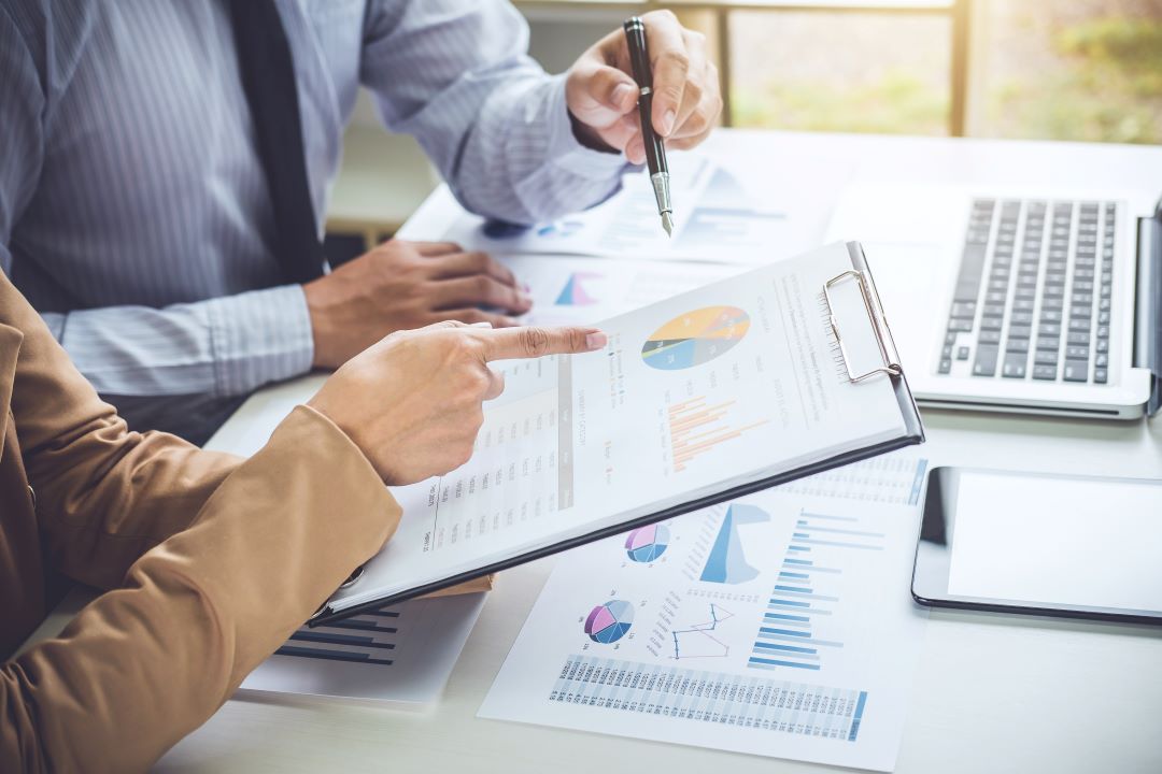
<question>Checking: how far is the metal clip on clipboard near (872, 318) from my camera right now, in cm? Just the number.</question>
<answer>89.3</answer>
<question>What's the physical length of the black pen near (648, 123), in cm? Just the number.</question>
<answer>14.3</answer>
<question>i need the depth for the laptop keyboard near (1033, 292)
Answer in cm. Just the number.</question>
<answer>109.2</answer>
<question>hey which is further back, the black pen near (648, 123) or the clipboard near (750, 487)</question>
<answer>black pen</answer>
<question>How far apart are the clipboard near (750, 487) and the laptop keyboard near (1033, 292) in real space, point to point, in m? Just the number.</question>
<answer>0.336</answer>
